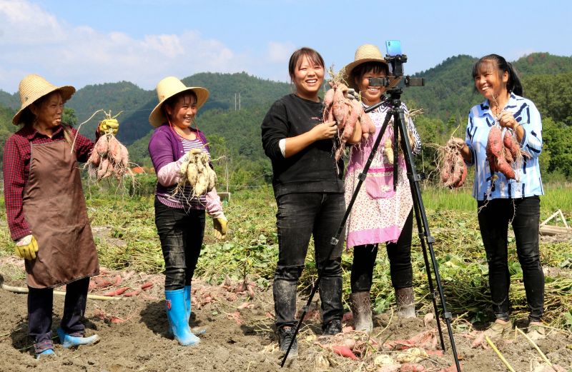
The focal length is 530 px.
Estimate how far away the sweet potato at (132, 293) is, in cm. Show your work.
Edge pixels: (123, 295), (142, 290)
Real size ≈ 17.8 cm
Size in pixels = √((142 - 123)² + (295 - 290)²) = 20 px
Depth = focal length × real size / size in pixels = 530 × 17.8 / 20 = 471.7 cm
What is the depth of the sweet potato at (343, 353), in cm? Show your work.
Edge pixels: (331, 349), (356, 356)
Real size ≈ 14.8 cm
Size in pixels = √((356 - 331)² + (356 - 349)²) = 26 px
Depth = focal length × real size / size in pixels = 530 × 14.8 / 26 = 301.7 cm
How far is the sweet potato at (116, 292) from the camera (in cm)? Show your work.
Edge pixels: (104, 296), (129, 287)
Real size ≈ 24.5 cm
Size in pixels = √((129 - 104)² + (296 - 287)²) = 27 px
Depth = focal length × real size / size in pixels = 530 × 24.5 / 27 = 480.9 cm
